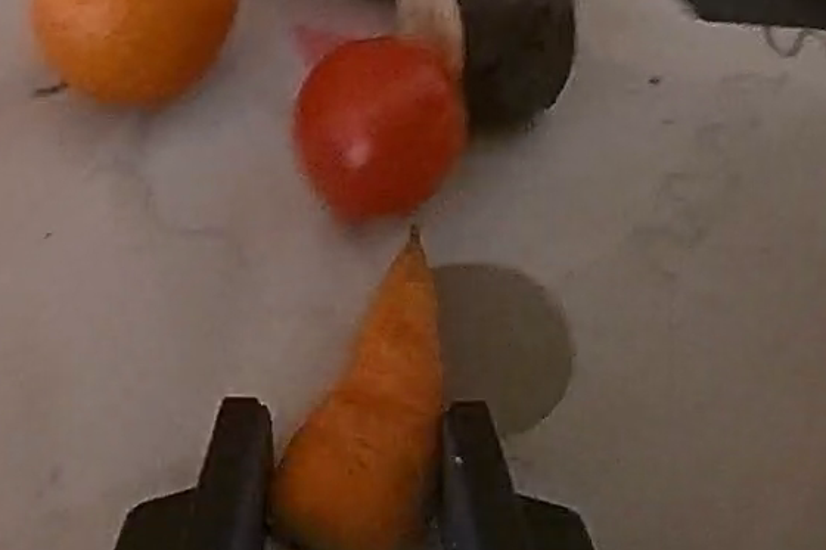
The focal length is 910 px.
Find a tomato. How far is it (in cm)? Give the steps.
Position in the image: (378, 126)
Edge pixels: (362, 39), (396, 219)
Span in pixels = sqrt((396 - 362)**2 + (219 - 39)**2) = 183 px
Actual span ~ 3.0 cm
Distance = focal length * actual span / span in pixels = 910 * 3.0 / 183 = 14.9 cm
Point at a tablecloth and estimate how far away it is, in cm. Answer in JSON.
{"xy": [724, 339], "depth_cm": 14.2}
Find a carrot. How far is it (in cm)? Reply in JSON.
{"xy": [365, 434], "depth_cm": 11.0}
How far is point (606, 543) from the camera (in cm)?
12.0
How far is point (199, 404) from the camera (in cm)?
13.0
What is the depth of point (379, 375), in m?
0.12
